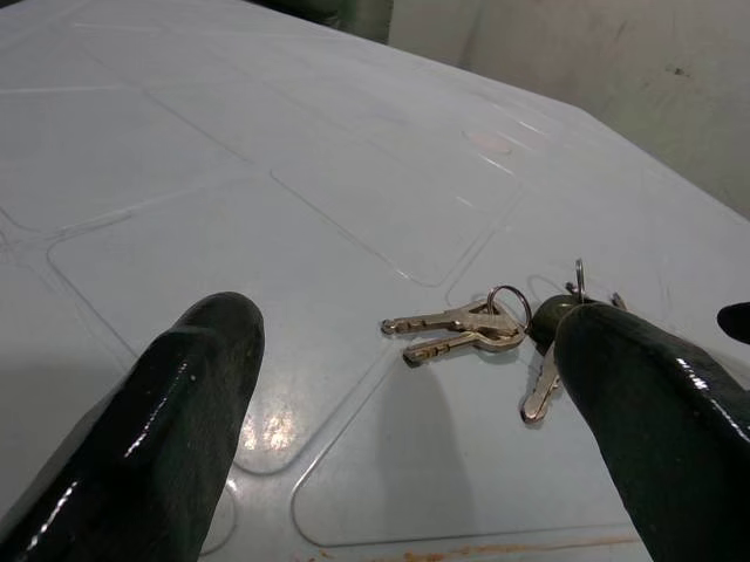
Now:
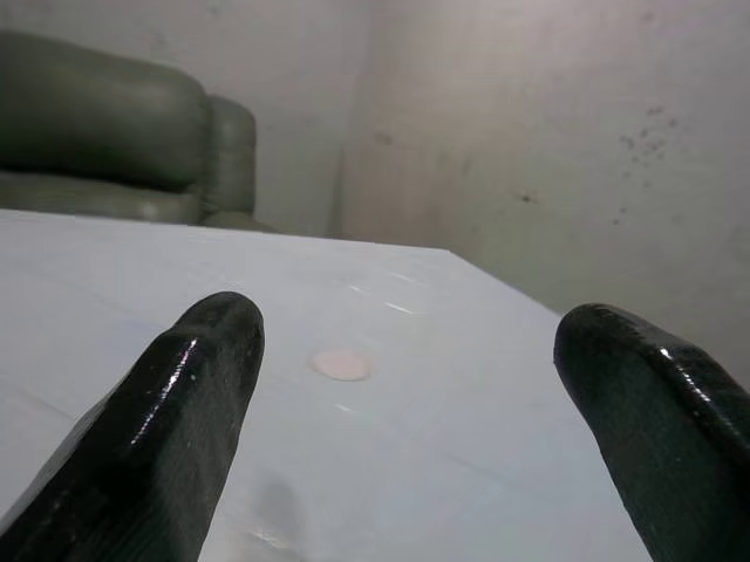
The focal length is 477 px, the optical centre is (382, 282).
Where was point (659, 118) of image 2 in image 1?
out of view
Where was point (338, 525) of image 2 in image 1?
[484, 208]
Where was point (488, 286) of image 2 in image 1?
[614, 143]
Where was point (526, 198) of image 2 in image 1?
[679, 71]
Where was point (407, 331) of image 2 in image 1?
[536, 145]
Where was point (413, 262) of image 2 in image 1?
[544, 109]
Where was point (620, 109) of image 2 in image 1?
out of view
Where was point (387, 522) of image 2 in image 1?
[518, 219]
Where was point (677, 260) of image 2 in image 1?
out of view
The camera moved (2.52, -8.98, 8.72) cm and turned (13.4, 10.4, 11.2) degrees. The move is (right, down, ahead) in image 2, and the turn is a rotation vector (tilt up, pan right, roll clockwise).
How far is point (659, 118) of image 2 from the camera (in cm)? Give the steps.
Match in image 1: out of view, so can't triangulate
Depth by eye ≈ 81.3 cm
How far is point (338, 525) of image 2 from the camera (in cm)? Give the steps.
Match in image 1: (484, 208)
Lens distortion: small
With the camera's turn undone = (484, 208) rotated by (-13.4, -10.4, -11.2) degrees = (390, 311)
Disparity in y = 311 − 525 = -214 px
Pixels from centre = 311 − 282 = 29 px
Depth = (focal length × move down − pixels from centre × move ahead) / disparity = (477 × (-8.98) − 29 × 8.72) / (-214) = (-4283.46 − 252.88) / (-214) = -4536.34 / (-214) = 21.2 cm
